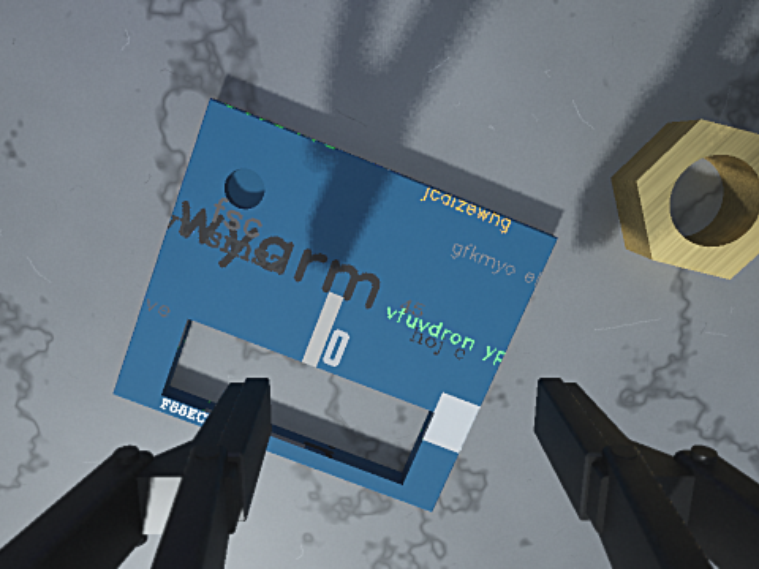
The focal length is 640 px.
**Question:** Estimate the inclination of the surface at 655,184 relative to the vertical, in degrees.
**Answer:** Roughly 90°.

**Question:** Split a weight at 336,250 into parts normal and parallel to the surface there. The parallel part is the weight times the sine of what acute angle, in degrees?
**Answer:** Roughly 0°.

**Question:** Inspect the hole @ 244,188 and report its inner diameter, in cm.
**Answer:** Roughly 1.2 cm.

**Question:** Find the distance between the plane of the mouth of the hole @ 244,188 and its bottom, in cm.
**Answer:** Roughly 0.5 cm.

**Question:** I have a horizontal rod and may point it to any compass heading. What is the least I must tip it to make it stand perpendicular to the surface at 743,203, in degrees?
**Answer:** Roughly 0°.

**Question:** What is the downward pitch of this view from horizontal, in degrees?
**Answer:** Roughly 78°.

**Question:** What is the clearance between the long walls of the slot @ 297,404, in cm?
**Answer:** Roughly 2.6 cm.

